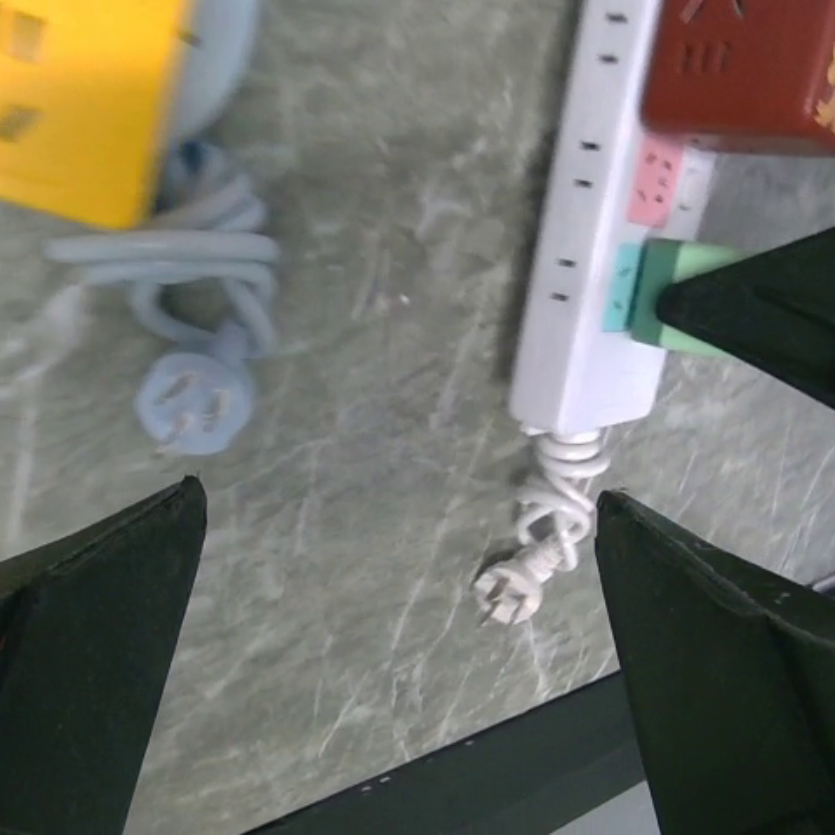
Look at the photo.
Direction to move the gripper sideways, away from the red cube at (750, 77): left.
In the image, the red cube at (750, 77) is, relative to the plug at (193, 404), on the right.
the on-screen vertical direction for getting the red cube at (750, 77) to the plug is down
